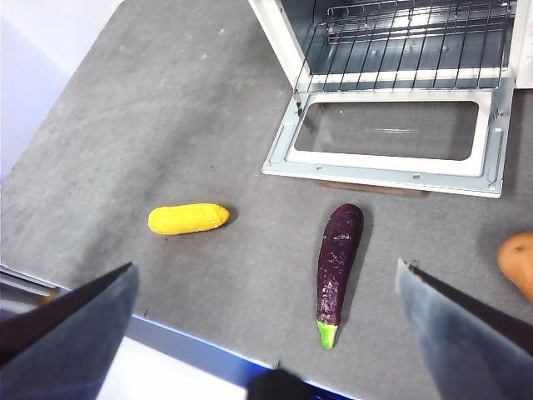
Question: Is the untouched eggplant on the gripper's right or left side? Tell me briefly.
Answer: right

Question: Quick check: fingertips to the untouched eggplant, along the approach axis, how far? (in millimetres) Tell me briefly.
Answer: 266 mm in the pointing direction.

